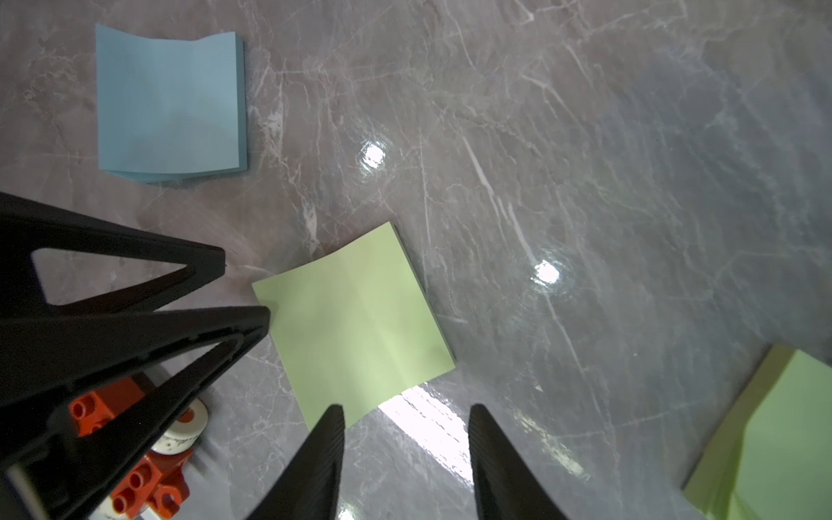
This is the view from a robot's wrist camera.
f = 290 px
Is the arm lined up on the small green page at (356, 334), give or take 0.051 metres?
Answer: yes
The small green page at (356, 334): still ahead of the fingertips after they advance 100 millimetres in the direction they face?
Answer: no
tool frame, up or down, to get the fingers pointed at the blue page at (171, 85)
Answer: up
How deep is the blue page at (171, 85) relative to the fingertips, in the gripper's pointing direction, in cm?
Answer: 13.4 centimetres
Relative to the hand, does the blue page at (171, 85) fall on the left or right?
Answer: left
